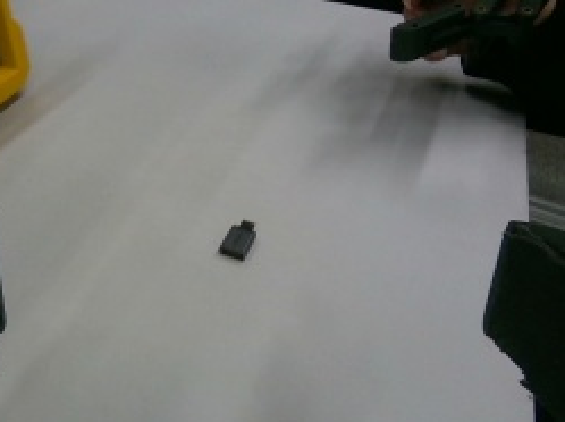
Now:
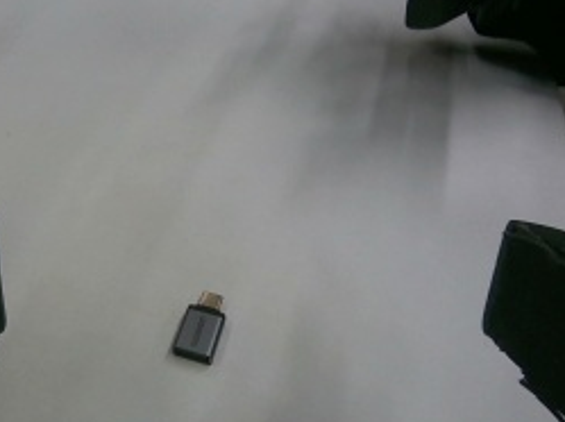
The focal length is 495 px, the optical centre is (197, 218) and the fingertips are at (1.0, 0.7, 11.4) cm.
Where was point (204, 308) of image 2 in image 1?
[242, 228]
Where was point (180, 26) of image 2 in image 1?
[239, 52]
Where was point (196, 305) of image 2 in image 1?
[237, 226]
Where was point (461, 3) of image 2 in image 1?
[427, 48]
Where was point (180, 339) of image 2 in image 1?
[225, 244]
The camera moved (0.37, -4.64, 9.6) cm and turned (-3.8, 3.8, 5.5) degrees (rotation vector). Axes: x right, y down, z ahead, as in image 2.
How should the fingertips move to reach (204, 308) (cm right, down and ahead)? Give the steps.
Same point in image 1: (242, 228)
Lens distortion: small
Without the rotation = (242, 228) rotated by (3.8, -3.8, -5.5) degrees = (208, 192)
Parallax in y = 192 - 308 = -116 px
Pixels from centre = 192 - 218 = -26 px
Depth = (focal length * move down - pixels from centre * move ahead) / parallax = (495 * (-4.64) - (-26) * 9.6) / (-116) = (-2296.8 - (-249.6)) / (-116) = -2047.2 / (-116) = 17.6 cm
Right of the camera = (x - centre x) * depth / focal length = (204 - 197) * 17.6 / 495 = 0.2 cm
Down from the camera = (y - centre y) * depth / focal length = (308 - 218) * 17.6 / 495 = 3.2 cm
Offset = (right, down, depth) - fingertips = (0.2, 3.2, 17.6) - (1.0, 0.7, 11.4) = (-0.8, 2.5, 6.2) cm
Would the fingertips close on that exact spot? no
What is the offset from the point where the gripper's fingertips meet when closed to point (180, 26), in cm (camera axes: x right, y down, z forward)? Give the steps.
Same point in image 1: (239, 52)
Lens distortion: small, but the point shifts too little to triangulate reliably
Estimated depth: about 33.3 cm
Right of the camera = (x - centre x) * depth / focal length = (180 - 197) * 33.3 / 495 = -1.1 cm
Down from the camera = (y - centre y) * depth / focal length = (26 - 218) * 33.3 / 495 = -12.9 cm
Offset = (right, down, depth) - fingertips = (-1.1, -12.9, 33.3) - (1.0, 0.7, 11.4) = (-2.1, -13.6, 21.9) cm
Would the fingertips close on that exact spot? no
